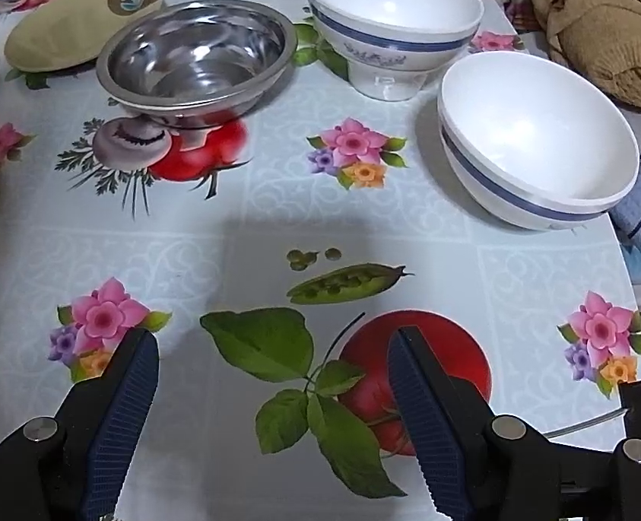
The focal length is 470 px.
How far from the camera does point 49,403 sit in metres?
0.176

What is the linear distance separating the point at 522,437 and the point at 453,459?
1.4cm

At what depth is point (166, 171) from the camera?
0.826 feet

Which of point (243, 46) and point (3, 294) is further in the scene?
point (243, 46)

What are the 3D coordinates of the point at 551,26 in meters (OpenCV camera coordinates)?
(0.330, -0.310, 0.531)

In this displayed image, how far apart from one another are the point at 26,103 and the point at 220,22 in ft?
0.523

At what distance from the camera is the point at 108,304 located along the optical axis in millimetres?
205

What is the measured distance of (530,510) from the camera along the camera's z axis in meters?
0.061

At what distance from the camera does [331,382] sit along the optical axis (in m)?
0.192

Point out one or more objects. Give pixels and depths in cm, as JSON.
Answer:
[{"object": "steel bowl", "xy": [198, 62], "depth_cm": 29.9}]

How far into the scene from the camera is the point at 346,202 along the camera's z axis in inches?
9.60

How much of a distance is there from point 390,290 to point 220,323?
0.079 m

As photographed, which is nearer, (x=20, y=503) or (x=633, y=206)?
(x=20, y=503)

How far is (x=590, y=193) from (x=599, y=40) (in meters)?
0.407

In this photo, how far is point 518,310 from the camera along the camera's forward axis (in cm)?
21.2

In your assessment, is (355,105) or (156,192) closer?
(156,192)

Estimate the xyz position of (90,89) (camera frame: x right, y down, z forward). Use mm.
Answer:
(-165, -122, 292)

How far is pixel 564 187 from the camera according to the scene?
236 mm
